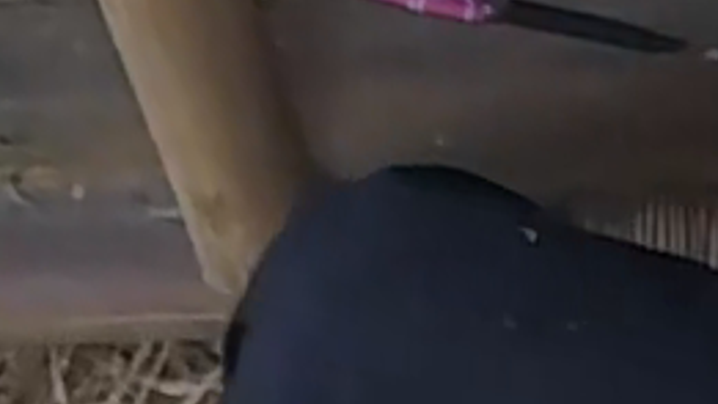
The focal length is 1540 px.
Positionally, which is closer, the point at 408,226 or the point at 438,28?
the point at 408,226

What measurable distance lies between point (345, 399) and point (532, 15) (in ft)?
1.288

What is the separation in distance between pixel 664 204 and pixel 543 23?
129 mm

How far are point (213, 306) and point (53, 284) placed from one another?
78mm

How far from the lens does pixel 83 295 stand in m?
0.748

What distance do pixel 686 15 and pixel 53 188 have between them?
32.8 centimetres

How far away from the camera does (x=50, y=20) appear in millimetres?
827

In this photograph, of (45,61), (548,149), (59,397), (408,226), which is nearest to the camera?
(408,226)

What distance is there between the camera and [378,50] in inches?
31.13

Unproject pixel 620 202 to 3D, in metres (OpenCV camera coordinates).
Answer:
(0.123, 0.000, 0.718)

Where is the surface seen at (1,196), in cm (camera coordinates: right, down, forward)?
(-17.4, -0.3, 77.8)

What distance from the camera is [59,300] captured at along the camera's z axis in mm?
750

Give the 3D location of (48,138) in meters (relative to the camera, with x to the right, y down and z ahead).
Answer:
(-0.155, -0.032, 0.793)

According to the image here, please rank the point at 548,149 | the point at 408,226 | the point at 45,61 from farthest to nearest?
the point at 45,61 > the point at 548,149 > the point at 408,226

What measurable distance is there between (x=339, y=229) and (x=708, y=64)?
355mm

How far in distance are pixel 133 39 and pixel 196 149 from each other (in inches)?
2.41

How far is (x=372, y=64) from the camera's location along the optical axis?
2.569ft

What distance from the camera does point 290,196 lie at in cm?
67.3

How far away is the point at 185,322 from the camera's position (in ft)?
2.433

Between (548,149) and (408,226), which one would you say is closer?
(408,226)

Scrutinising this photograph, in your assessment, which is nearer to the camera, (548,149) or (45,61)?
(548,149)

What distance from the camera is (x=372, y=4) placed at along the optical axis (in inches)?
31.64

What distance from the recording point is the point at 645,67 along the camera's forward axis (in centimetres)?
75.8
